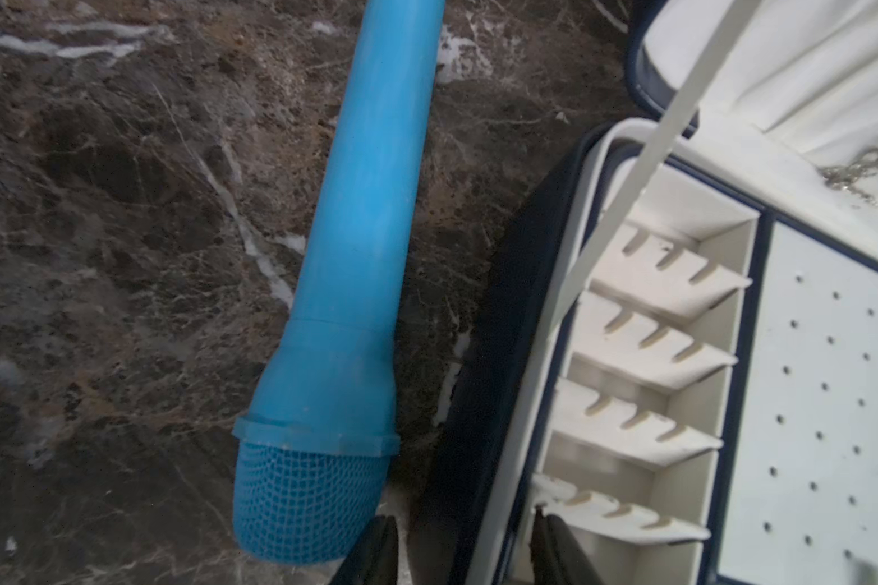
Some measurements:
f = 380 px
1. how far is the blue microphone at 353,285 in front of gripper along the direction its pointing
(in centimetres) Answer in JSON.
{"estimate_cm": 5}
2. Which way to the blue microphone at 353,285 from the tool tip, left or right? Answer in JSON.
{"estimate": "left"}
